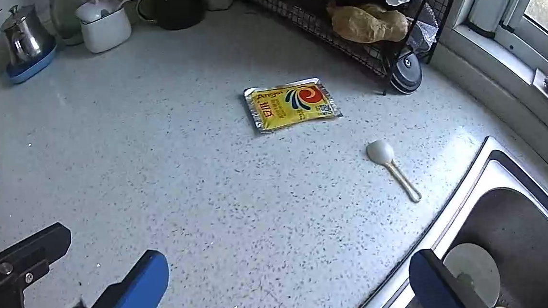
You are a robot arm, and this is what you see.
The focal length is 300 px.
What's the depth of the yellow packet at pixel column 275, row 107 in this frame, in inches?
Depth: 13.0 inches.

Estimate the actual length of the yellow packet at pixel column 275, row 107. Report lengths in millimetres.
close to 98 millimetres

